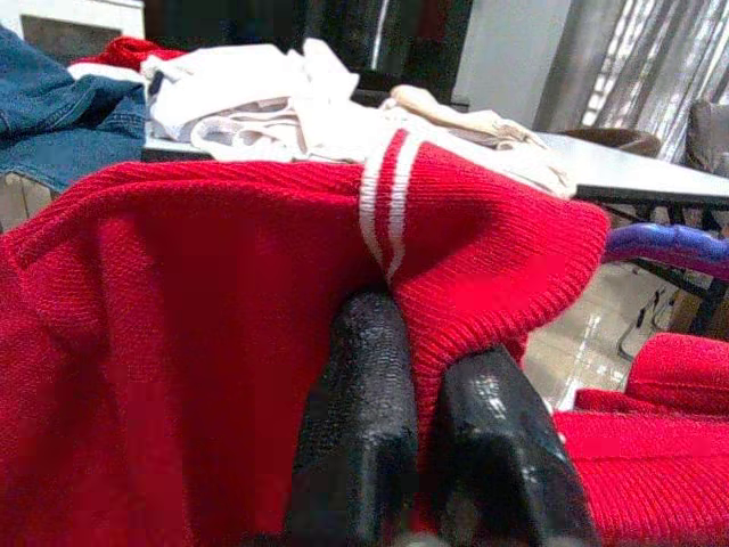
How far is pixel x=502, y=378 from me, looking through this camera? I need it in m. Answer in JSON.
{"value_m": 0.061}

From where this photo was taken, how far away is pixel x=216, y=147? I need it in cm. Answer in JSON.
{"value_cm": 50.1}

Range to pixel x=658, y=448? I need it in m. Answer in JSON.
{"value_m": 0.085}

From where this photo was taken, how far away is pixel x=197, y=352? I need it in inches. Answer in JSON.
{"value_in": 4.0}

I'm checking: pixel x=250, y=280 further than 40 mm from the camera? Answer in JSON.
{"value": true}

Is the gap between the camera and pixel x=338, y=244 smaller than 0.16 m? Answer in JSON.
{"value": true}

